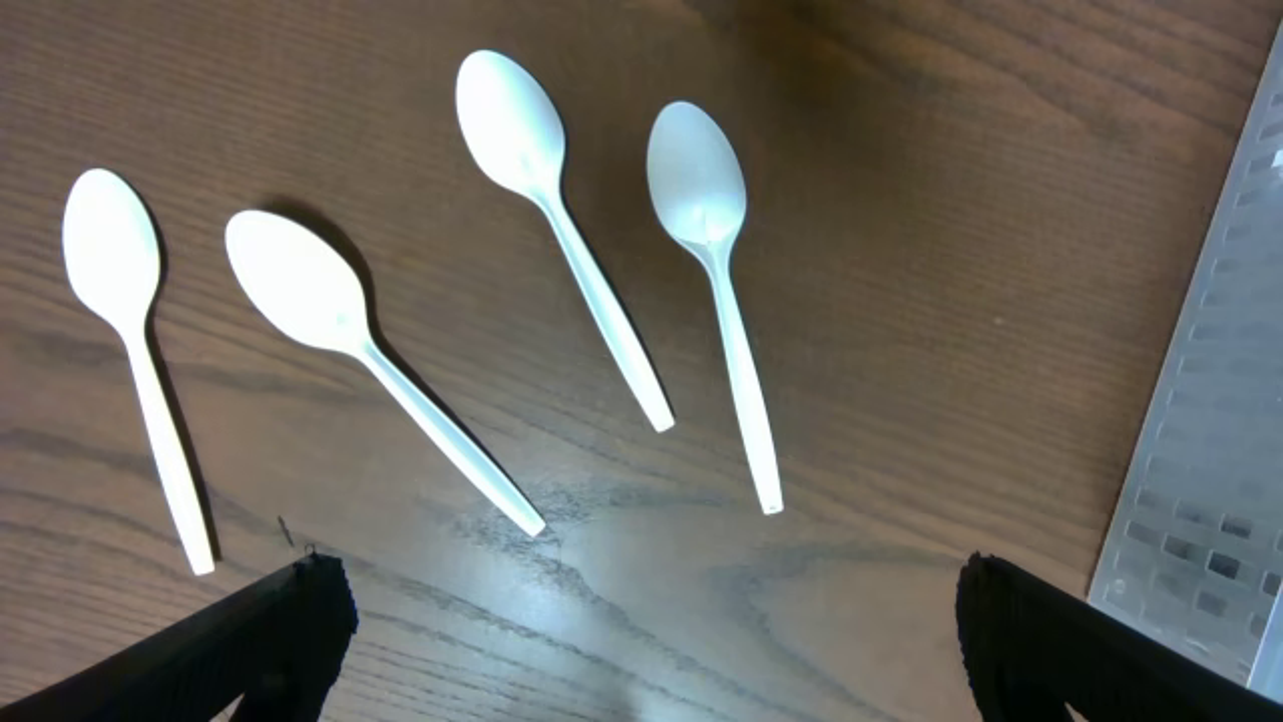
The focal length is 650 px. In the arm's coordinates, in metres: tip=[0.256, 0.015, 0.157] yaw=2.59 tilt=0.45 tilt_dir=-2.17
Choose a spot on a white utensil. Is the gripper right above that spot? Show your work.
White utensil: at (514, 137)
Where the gripper would land: (634, 441)
Offset right in the image ≈ -0.049 m
Offset up in the image ≈ 0.120 m
Image right, in the arm's axes = (cos(yaw), sin(yaw)) = (cos(2.59), sin(2.59)) = (-0.852, 0.524)
Image up, in the arm's axes = (-sin(yaw), cos(yaw)) = (-0.524, -0.852)
Move = offset right × image right + offset up × image up = -0.049 × (-0.852, 0.524) + 0.120 × (-0.524, -0.852) = (-0.021, -0.128) m
Target = tip + move = (0.256, 0.015) + (-0.021, -0.128) = (0.235, -0.113) m
Distance to move = √((-0.021)² + (-0.128)²) = 0.130 m
Lined up (within 0.02 m)? 0.130 ≥ 0.02, so no
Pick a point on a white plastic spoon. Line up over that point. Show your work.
White plastic spoon: at (295, 277)
Where the gripper would land: (634, 441)
Offset right in the image ≈ -0.135 m
Offset up in the image ≈ 0.065 m
Image right, in the arm's axes = (cos(yaw), sin(yaw)) = (cos(2.59), sin(2.59)) = (-0.852, 0.524)
Image up, in the arm's axes = (-sin(yaw), cos(yaw)) = (-0.524, -0.852)
Move = offset right × image right + offset up × image up = -0.135 × (-0.852, 0.524) + 0.065 × (-0.524, -0.852) = (0.081, -0.126) m
Target = tip + move = (0.256, 0.015) + (0.081, -0.126) = (0.337, -0.111) m
Distance to move = √(0.081² + (-0.126)²) = 0.150 m
Already lined up (within 0.02 m)? 0.150 ≥ 0.02, so no
